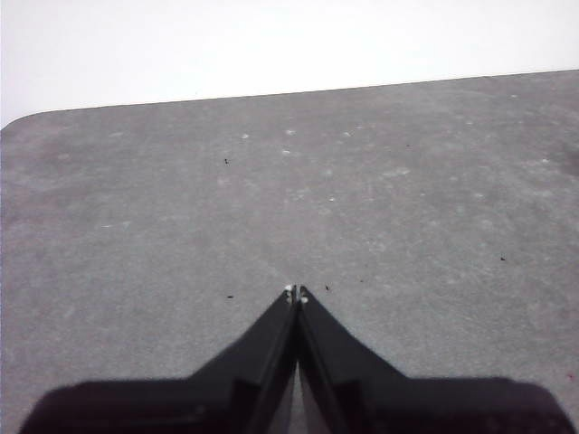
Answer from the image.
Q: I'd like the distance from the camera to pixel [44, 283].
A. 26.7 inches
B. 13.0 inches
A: B
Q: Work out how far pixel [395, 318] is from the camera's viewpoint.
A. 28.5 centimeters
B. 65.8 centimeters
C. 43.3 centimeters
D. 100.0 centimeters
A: A
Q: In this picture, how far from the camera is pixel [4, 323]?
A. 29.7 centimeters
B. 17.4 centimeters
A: A
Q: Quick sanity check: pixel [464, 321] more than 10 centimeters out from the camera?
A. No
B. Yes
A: B
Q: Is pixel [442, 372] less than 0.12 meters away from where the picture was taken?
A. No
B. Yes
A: A
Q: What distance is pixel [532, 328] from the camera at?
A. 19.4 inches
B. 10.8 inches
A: B
